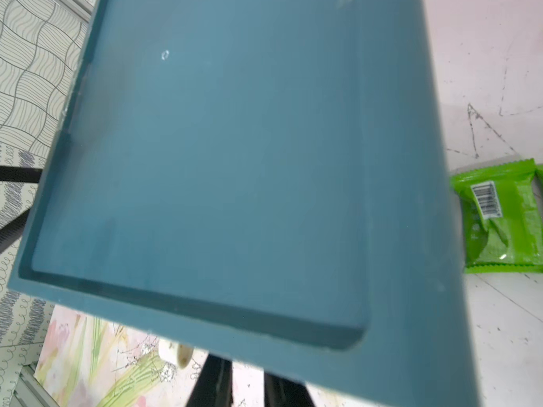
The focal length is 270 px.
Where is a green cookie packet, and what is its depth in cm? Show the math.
Pixel: (504, 238)
Opposite edges: (492, 166), (507, 271)
Span in pixels = √((507 − 492)² + (271 − 166)²) = 106 px
Physical span ≈ 7.5 cm
Distance = focal length × physical span / span in pixels = 270 × 7.5 / 106 = 19.1 cm
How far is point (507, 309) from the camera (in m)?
0.194
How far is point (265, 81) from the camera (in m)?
0.076
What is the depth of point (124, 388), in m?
0.379
